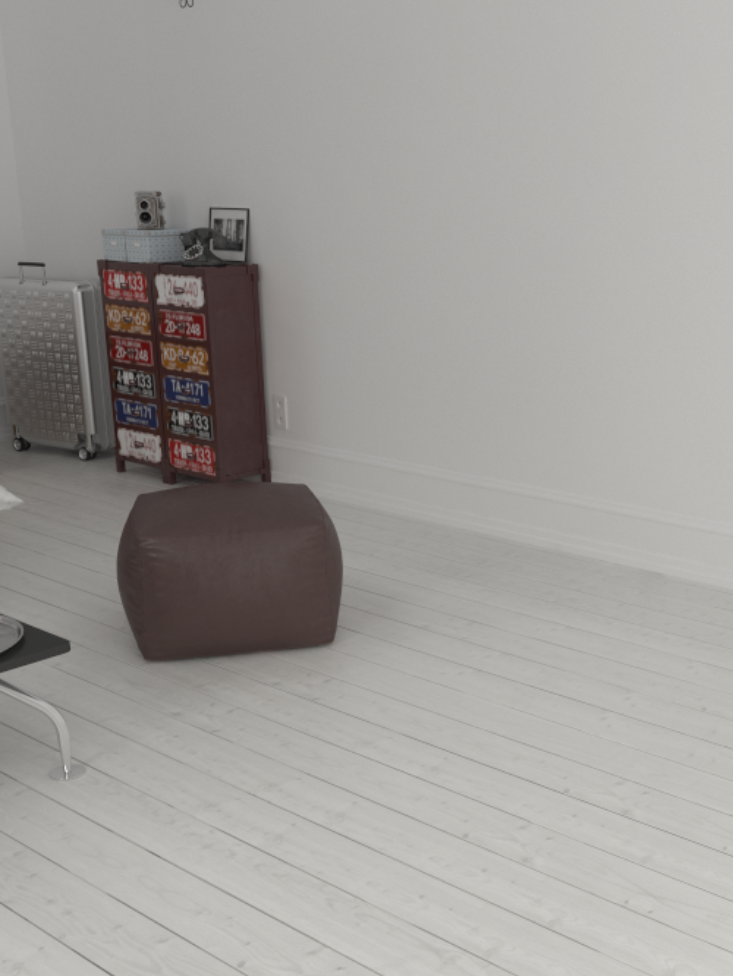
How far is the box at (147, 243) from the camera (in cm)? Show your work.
Edge pixels: (102, 245), (183, 245)
Real span: about 34.9 cm
Span in pixels = 183 - 102 = 81 px
Focal length: about 1300 px
Depth = focal length * real span / span in pixels = 1300 * 34.9 / 81 = 560.1 cm
